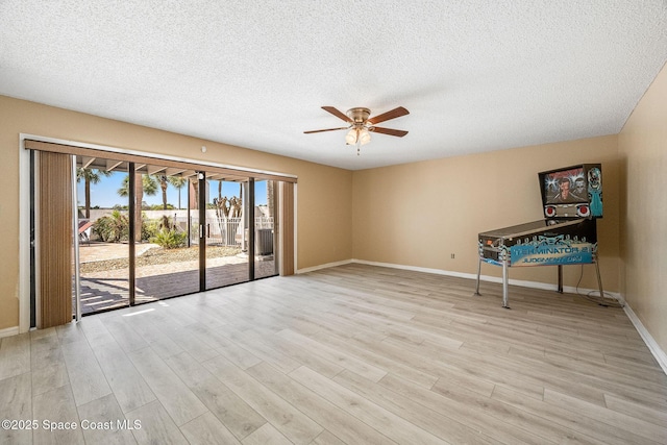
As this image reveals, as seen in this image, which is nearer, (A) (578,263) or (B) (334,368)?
(B) (334,368)

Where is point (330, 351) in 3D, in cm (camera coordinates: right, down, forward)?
(-3, 124, 252)

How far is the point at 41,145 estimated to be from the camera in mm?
2990

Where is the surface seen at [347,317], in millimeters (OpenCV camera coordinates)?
(182, 1227, 3381)

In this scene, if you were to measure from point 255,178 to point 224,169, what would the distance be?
71 cm

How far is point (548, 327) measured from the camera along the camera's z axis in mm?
3010

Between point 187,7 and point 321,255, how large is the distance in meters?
5.41

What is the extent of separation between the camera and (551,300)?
3.97 m

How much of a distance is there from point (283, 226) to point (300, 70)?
3.74 metres

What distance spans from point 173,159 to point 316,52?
311 cm

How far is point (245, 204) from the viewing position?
5.95 meters

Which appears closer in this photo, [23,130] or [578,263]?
[23,130]

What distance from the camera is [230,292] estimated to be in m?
4.48

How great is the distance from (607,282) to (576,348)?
2.58m

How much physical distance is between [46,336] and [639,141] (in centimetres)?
702

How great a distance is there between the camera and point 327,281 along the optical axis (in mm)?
5215

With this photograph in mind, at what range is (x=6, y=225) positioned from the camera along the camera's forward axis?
2.86 m

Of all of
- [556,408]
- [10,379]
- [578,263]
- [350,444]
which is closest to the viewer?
[350,444]

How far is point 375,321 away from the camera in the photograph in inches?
127

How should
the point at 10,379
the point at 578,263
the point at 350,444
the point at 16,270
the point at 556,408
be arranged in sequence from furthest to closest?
the point at 578,263, the point at 16,270, the point at 10,379, the point at 556,408, the point at 350,444

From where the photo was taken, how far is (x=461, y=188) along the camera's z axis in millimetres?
5551

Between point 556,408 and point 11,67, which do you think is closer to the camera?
point 556,408

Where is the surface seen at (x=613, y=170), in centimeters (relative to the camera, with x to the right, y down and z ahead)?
(441, -82, 412)
